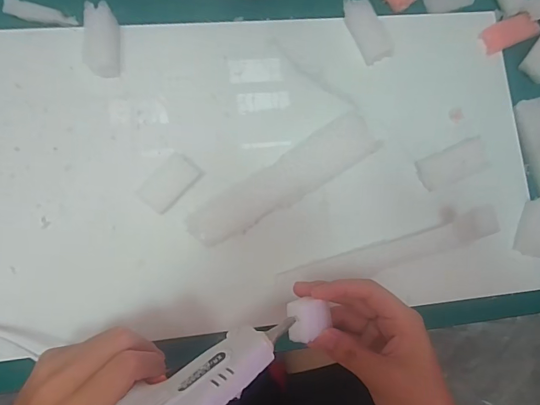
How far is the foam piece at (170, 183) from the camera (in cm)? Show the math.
Opposite edges: (191, 160), (147, 205)
True span ≈ 5.7 cm
Span in the image = √((191 - 147)² + (205 - 160)²) = 63 px
Focal length ≈ 400 px
Distance from the camera = focal length · true span / span in the image = 400 · 5.7 / 63 = 36.2 cm
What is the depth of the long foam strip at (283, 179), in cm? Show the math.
Opposite edges: (194, 237), (367, 126)
True span ≈ 19.0 cm
Span in the image = √((367 - 194)² + (237 - 126)²) = 206 px
Distance from the camera = focal length · true span / span in the image = 400 · 19.0 / 206 = 36.9 cm
